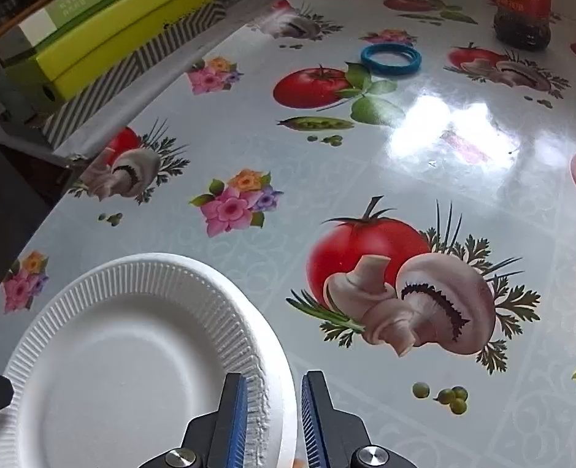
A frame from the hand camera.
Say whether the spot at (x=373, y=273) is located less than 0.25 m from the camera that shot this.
Yep.
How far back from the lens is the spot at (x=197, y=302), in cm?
16.3 cm.
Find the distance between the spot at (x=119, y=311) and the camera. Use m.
0.175 m.
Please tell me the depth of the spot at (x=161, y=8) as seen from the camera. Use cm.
41.3 cm.
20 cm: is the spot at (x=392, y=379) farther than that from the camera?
Nope.
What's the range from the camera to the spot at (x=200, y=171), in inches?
10.5 in.
